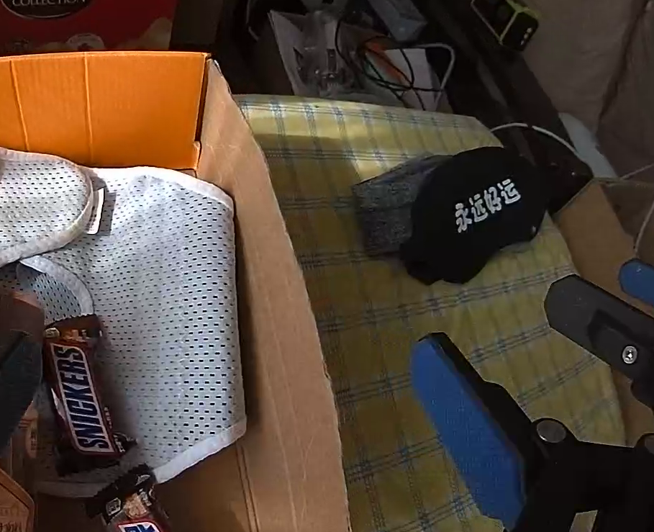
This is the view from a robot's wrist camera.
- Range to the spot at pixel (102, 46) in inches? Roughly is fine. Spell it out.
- Eighteen inches.
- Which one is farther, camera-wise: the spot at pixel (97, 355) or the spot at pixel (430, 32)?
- The spot at pixel (430, 32).
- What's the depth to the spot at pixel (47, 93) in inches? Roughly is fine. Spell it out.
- Eight inches.
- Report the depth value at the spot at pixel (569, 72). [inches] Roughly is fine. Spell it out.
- Thirty-five inches.
